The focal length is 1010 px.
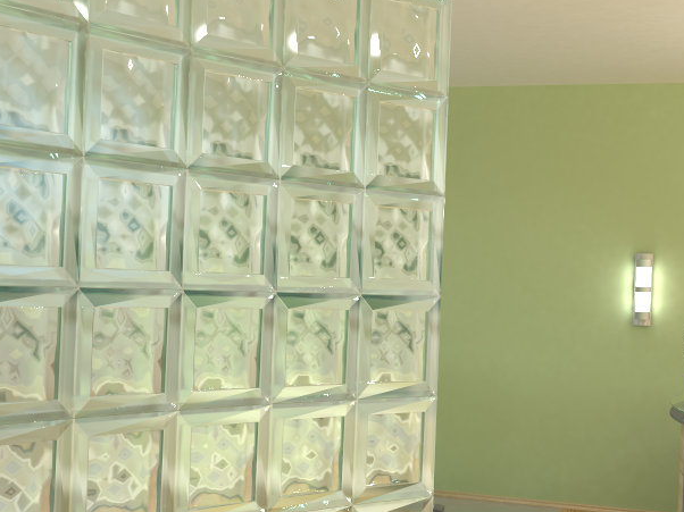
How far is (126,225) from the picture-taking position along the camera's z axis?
1.59m

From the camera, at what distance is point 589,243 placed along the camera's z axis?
8351 mm

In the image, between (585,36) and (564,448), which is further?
(564,448)

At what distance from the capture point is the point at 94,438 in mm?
1549

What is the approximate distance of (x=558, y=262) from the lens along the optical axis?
8.41 m

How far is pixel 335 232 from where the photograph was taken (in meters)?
1.88

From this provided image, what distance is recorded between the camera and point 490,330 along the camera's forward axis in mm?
8534

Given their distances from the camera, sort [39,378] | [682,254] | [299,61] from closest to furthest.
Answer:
[39,378] → [299,61] → [682,254]

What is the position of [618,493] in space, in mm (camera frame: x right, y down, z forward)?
(2245, 1930, 8225)

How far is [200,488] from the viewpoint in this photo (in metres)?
1.69

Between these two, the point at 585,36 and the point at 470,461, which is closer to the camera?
the point at 585,36

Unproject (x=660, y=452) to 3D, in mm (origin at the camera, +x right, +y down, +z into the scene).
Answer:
(2560, 1582, 8158)

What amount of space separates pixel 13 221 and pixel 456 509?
7141 mm

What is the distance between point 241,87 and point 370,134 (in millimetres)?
296

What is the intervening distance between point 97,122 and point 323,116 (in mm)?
470

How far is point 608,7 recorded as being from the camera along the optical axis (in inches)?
239

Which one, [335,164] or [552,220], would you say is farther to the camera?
[552,220]

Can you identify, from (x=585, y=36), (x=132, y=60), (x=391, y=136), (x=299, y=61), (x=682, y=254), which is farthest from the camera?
(x=682, y=254)

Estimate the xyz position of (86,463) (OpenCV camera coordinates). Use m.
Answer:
(-0.39, 0.32, 1.53)

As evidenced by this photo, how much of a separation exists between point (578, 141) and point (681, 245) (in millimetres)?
1176

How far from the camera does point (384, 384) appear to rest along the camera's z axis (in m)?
1.94

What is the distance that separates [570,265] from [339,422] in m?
6.77

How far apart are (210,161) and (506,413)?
7122 mm
